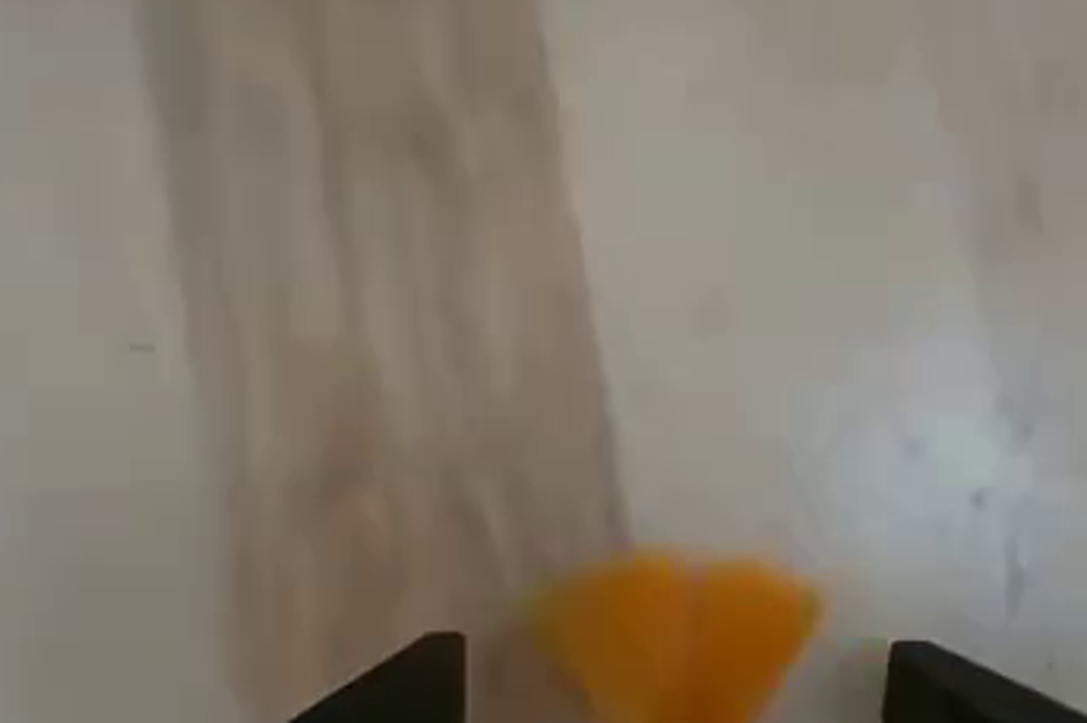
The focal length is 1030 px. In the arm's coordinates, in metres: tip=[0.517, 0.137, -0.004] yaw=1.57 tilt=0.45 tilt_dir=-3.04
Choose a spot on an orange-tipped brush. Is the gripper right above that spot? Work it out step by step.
Orange-tipped brush: at (674, 655)
Going straight down, the gripper lands at: (686, 677)
Gap right in the picture ≈ -0.001 m
Gap up in the picture ≈ 0.003 m
Picture right, in the arm's axes = (cos(yaw), sin(yaw)) = (cos(1.57), sin(1.57)) = (0.001, 1.000)
Picture up, in the arm's axes = (-sin(yaw), cos(yaw)) = (-1.000, 0.001)
Move = gap right · picture right + gap up · picture up = -0.001 · (0.001, 1.000) + 0.003 · (-1.000, 0.001) = (-0.003, -0.001) m
New position = tip + move = (0.517, 0.137) + (-0.003, -0.001) = (0.514, 0.136) m
Length of the move = √((-0.003)² + (-0.001)²) = 0.003 m
Lined up (within 0.02 m)? 0.003 < 0.02, so yes
